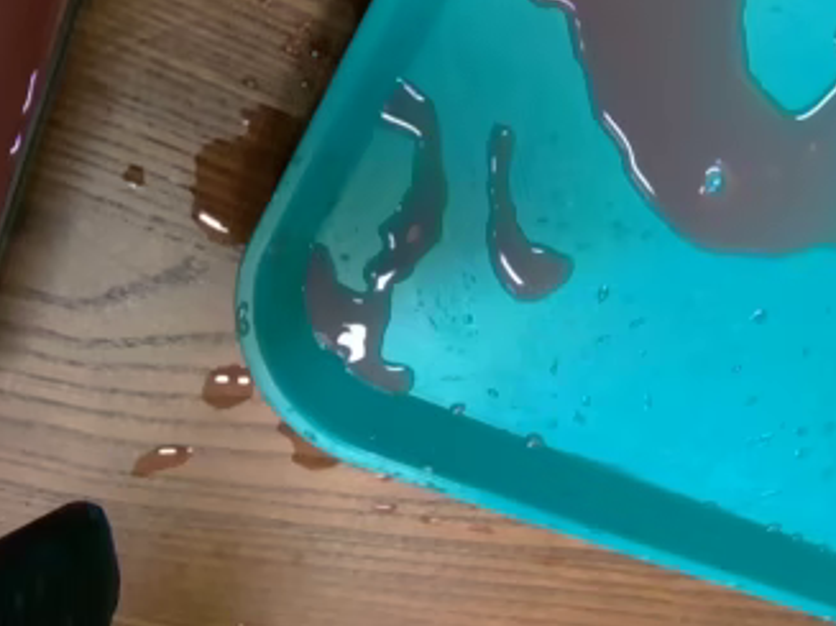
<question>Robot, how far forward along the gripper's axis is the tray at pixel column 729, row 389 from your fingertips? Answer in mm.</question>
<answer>around 119mm</answer>
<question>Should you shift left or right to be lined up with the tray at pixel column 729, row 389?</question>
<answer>right</answer>
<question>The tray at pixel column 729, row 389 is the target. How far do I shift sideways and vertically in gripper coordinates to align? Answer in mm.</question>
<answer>right 59mm, down 62mm</answer>
